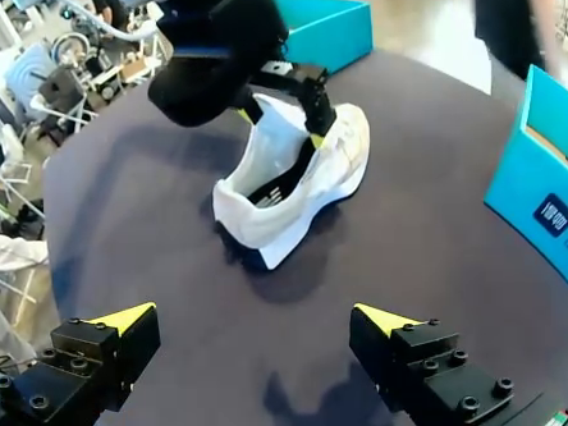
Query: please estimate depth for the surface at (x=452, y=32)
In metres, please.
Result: 2.33
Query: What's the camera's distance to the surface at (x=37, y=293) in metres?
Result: 1.28
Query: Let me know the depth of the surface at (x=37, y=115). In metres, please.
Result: 1.75
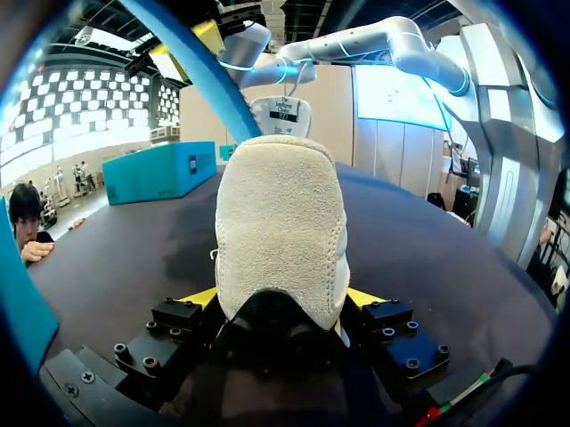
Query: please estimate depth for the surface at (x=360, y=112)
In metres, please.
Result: 1.68
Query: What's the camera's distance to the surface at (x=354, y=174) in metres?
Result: 0.67
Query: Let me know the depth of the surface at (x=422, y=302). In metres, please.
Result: 0.13
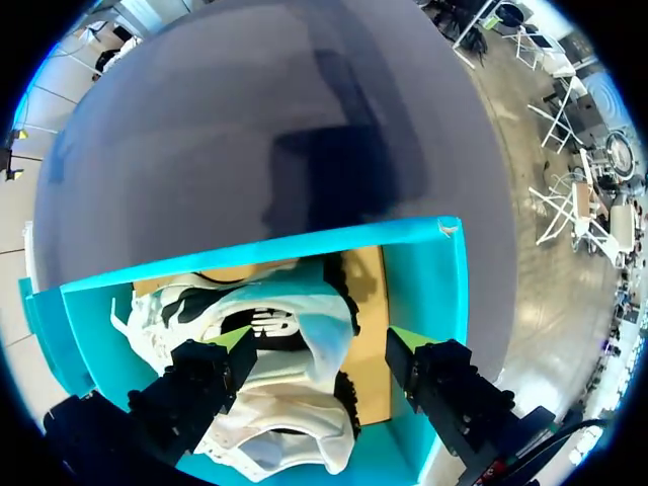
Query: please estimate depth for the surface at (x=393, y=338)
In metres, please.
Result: 0.09
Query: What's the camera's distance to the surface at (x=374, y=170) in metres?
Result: 0.22
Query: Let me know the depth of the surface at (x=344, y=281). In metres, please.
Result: 0.23
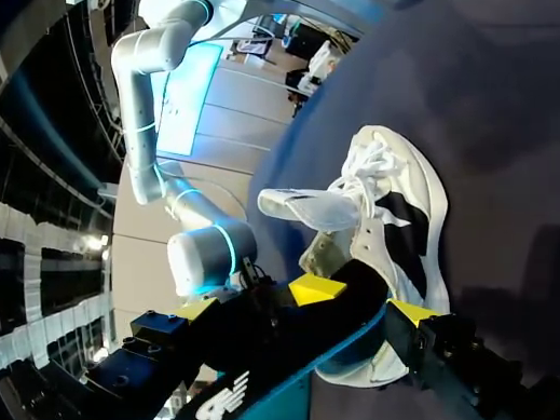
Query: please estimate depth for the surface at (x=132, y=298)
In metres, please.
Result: 1.85
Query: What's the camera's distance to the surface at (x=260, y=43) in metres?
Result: 2.46
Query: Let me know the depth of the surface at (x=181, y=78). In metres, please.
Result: 1.63
